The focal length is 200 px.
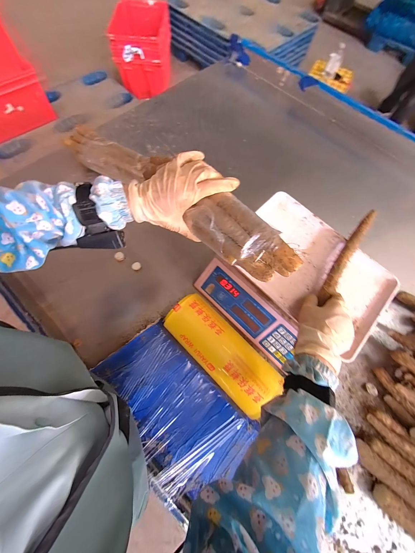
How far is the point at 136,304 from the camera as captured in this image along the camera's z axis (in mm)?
527

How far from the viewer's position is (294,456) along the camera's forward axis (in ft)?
0.715

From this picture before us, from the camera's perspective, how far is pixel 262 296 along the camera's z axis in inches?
17.79

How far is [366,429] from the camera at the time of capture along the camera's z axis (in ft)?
1.501

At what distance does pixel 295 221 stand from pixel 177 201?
1.050 feet

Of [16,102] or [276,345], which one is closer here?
[276,345]

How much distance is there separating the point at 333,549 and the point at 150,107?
130.0 centimetres

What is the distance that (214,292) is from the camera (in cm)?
49.8

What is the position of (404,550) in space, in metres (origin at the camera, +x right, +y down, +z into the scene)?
(0.386, 0.538, 0.399)

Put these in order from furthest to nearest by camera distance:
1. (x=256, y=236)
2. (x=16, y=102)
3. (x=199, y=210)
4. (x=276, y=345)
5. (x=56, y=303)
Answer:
(x=16, y=102) > (x=56, y=303) > (x=276, y=345) > (x=199, y=210) > (x=256, y=236)

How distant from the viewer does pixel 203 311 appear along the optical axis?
43.0 cm

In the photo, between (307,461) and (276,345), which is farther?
(276,345)

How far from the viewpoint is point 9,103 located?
1.430 metres

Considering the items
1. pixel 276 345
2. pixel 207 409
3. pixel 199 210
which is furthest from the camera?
pixel 276 345

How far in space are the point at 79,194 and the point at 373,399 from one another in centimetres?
73.1

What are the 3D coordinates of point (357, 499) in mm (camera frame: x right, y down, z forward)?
(309, 457, 418)

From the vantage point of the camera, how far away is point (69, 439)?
17.3 centimetres

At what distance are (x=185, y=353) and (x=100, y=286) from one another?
0.941 ft

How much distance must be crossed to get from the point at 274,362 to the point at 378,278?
0.298 m

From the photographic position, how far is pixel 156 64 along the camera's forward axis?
1.771m

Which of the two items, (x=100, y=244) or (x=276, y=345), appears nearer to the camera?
(x=100, y=244)

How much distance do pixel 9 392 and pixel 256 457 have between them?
0.835 ft

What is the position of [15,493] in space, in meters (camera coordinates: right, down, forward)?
(-0.123, 0.139, 0.131)
